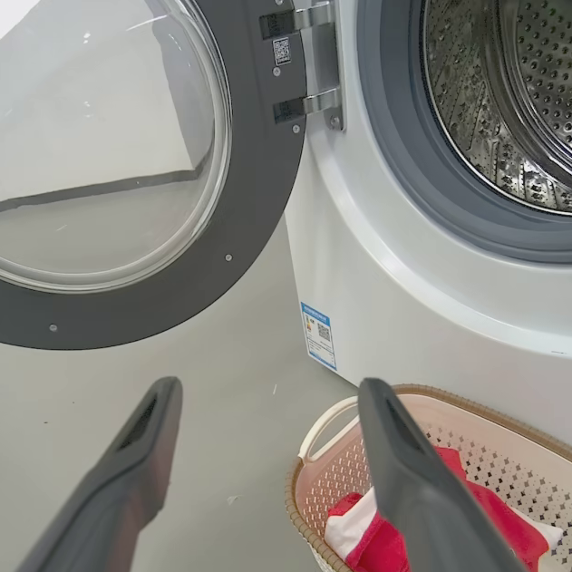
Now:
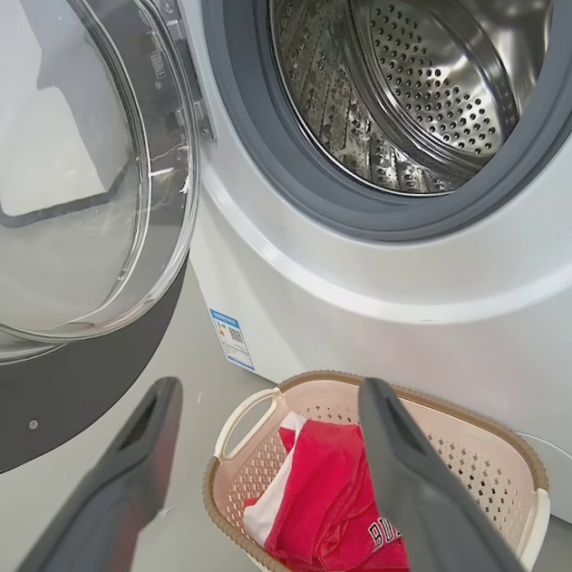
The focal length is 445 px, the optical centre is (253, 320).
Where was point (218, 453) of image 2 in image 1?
[302, 454]
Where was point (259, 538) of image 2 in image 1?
[340, 550]
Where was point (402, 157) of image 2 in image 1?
[531, 165]
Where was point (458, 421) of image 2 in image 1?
[567, 463]
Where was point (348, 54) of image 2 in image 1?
[487, 50]
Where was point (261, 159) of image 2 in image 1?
[391, 155]
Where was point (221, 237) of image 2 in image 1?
[331, 234]
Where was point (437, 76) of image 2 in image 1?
out of view
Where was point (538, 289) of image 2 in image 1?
out of view
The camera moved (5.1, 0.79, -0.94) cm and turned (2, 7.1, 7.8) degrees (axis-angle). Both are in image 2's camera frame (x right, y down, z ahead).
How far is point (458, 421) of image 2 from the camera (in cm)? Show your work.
Match in image 1: (567, 463)
Lens distortion: too large to triangulate
Depth by eye ≈ 44.2 cm
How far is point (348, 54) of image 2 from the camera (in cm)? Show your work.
Match in image 1: (487, 50)
Lens distortion: too large to triangulate
Depth by eye ≈ 62.5 cm
